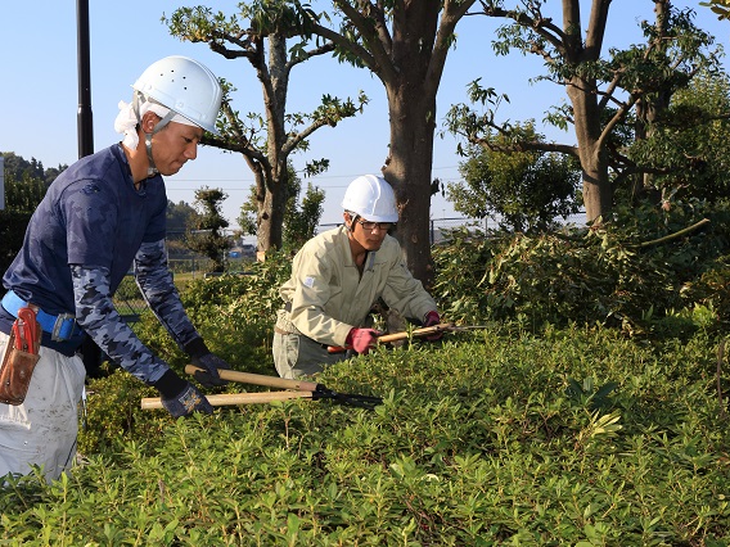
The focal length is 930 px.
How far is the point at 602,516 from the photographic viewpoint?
271 centimetres

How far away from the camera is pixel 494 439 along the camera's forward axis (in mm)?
3684

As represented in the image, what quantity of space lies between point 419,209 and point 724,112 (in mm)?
19652

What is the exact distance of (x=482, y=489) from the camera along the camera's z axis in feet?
9.53

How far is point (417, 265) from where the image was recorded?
33.6 ft

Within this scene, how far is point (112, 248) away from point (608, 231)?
6.81 m

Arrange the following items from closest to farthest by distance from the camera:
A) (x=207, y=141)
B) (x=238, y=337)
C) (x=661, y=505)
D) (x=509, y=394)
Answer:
(x=661, y=505), (x=509, y=394), (x=238, y=337), (x=207, y=141)

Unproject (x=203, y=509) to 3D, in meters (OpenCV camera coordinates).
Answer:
(-0.47, 0.69, 2.71)

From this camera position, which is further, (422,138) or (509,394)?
(422,138)

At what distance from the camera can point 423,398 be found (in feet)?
13.3

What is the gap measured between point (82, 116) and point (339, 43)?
3.84 metres

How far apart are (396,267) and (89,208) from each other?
327 cm

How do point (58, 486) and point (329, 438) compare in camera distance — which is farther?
point (329, 438)

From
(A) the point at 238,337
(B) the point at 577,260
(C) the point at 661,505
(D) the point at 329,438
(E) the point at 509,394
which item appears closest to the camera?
(C) the point at 661,505

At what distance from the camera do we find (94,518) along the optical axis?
2766mm

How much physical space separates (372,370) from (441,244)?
567 cm

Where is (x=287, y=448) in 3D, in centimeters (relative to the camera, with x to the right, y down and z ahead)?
(-28, 64, 338)

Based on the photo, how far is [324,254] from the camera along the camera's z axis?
6.27 metres

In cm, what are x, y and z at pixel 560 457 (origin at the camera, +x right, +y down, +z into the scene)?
(76, 71, 359)

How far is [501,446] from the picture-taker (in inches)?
145

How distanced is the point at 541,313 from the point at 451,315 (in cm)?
91

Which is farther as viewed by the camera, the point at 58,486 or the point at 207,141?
the point at 207,141

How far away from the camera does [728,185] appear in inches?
1045
